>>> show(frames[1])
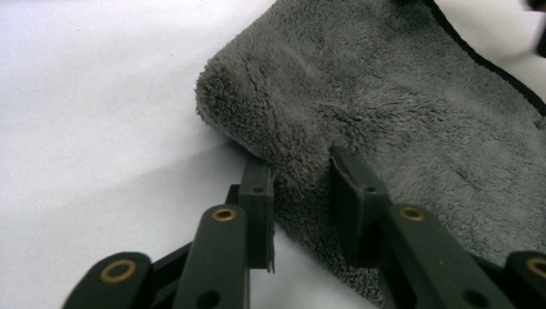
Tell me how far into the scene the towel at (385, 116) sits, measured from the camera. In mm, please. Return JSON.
{"value_mm": 119}
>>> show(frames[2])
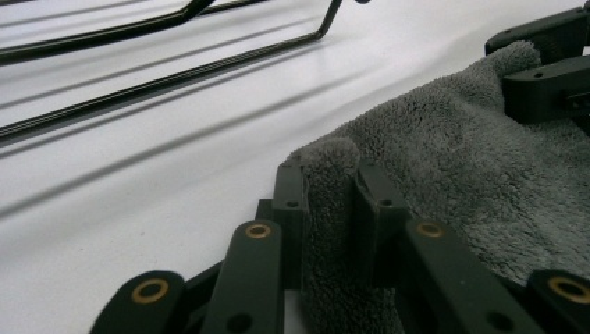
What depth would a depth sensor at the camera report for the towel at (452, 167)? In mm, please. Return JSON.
{"value_mm": 99}
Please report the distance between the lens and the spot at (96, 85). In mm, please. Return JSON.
{"value_mm": 113}
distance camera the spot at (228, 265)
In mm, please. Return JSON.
{"value_mm": 57}
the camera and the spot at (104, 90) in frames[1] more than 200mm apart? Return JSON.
{"value": false}
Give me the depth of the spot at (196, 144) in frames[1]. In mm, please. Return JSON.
{"value_mm": 112}
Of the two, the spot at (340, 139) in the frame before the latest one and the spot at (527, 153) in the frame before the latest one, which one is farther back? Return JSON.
{"value": "spot at (527, 153) in the frame before the latest one"}
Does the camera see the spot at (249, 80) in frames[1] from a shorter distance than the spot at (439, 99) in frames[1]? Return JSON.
{"value": true}
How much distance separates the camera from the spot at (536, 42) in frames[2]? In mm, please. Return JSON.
{"value_mm": 129}
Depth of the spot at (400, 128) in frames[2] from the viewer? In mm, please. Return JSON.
{"value_mm": 102}
